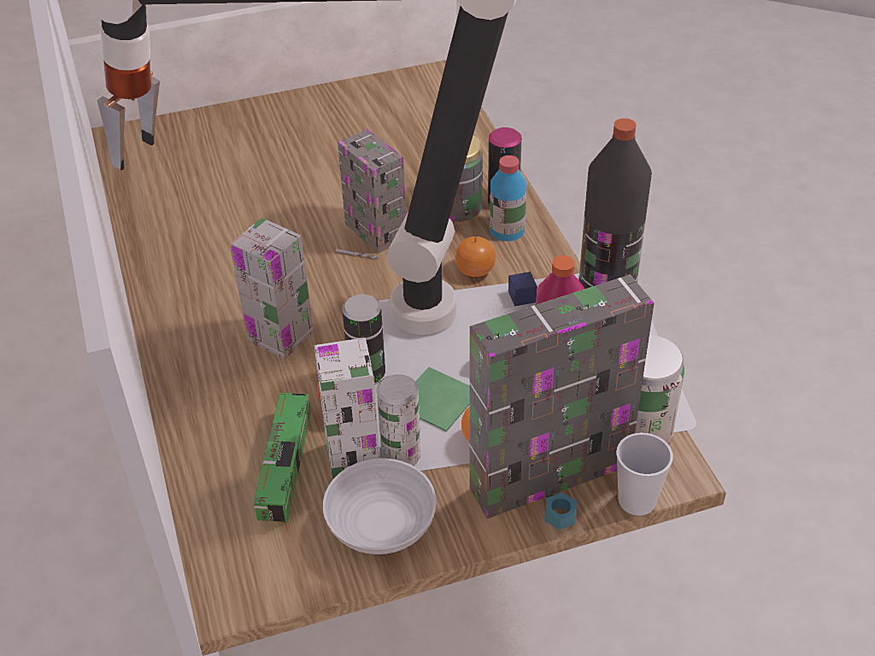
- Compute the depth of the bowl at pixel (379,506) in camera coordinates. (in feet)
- ~5.1 feet
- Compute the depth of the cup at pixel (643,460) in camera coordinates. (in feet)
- ~5.0 feet
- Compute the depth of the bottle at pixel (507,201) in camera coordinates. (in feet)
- ~6.1 feet
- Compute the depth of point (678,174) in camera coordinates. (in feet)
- ~10.5 feet
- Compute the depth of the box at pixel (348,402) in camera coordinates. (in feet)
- ~4.9 feet
